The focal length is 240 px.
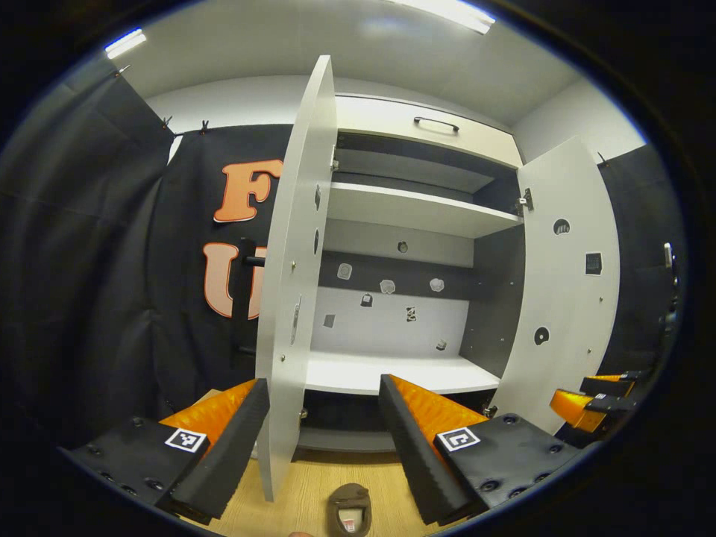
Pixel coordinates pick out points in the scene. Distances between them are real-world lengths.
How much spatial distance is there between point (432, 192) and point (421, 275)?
13.69 inches

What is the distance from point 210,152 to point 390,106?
3.007 feet

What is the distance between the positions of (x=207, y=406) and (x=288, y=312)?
0.14 meters

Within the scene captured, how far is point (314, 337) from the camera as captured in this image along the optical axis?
2.470 ft

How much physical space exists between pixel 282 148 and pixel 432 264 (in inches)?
34.79

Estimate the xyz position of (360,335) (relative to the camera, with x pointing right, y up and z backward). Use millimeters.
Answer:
(13, -257, -775)

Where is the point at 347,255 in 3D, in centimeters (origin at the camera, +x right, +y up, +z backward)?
(-3.5, 4.9, -79.1)

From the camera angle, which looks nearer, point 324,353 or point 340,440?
point 340,440

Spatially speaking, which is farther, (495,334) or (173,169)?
(173,169)

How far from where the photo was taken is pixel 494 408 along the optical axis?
1.414 feet

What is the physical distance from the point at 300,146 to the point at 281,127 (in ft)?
3.52

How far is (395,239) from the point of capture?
81.8 centimetres

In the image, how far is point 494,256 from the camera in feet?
2.17

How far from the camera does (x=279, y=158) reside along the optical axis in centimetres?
94.6

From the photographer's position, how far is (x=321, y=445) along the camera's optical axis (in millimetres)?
421

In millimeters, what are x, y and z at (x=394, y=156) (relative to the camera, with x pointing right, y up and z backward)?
(121, 379, -639)

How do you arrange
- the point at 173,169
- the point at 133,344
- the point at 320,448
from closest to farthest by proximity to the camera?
1. the point at 320,448
2. the point at 133,344
3. the point at 173,169

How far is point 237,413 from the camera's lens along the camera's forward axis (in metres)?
0.09

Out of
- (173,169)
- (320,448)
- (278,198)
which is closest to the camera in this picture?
(278,198)

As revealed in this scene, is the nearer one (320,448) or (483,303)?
(320,448)

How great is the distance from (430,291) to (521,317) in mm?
381

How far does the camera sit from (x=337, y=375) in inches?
19.22

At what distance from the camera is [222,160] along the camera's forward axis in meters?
0.90
